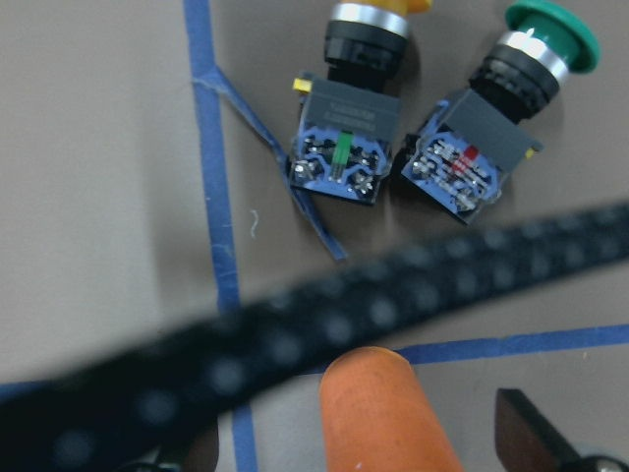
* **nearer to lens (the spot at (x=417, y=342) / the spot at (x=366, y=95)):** the spot at (x=366, y=95)
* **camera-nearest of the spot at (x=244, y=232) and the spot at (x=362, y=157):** the spot at (x=362, y=157)
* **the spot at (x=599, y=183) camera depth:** 20.0 centimetres
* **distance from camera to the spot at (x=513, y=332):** 21.1 centimetres
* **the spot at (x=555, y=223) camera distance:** 20.2 centimetres
